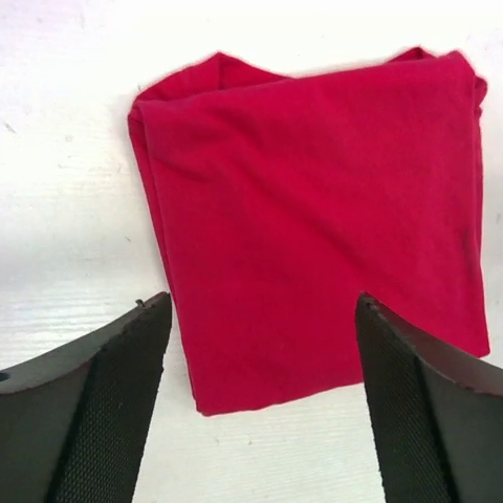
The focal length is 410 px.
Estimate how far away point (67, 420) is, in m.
0.077
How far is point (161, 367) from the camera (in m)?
0.138
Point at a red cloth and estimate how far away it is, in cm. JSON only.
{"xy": [301, 194], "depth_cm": 25.5}
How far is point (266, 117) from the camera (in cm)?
24.2
